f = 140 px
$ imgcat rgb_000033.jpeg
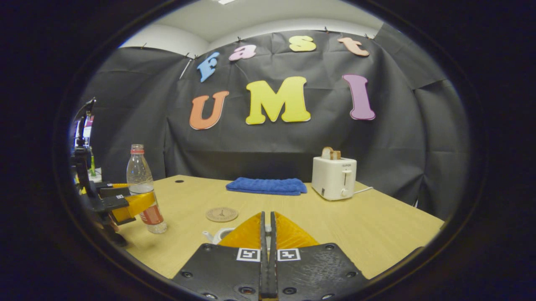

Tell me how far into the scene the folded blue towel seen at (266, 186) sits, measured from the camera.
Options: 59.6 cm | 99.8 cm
59.6 cm
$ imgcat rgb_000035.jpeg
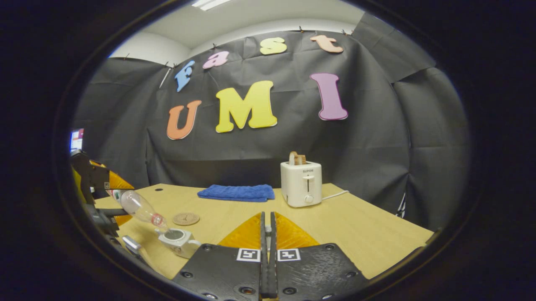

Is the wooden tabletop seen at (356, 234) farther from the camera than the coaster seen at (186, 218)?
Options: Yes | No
No
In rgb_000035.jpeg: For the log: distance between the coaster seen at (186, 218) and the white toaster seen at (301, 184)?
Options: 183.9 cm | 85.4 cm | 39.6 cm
39.6 cm
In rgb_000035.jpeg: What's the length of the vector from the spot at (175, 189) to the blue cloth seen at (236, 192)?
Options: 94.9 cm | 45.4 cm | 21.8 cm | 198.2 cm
45.4 cm
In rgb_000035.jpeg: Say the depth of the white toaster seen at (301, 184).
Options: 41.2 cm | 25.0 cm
41.2 cm
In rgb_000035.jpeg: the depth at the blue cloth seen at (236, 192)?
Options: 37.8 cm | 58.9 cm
58.9 cm
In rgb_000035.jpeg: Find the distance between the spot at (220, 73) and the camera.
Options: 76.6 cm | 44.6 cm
76.6 cm
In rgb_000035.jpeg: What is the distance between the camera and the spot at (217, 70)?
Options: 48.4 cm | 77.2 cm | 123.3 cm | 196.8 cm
77.2 cm
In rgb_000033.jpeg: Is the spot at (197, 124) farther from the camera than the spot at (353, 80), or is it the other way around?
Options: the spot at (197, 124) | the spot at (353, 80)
the spot at (197, 124)
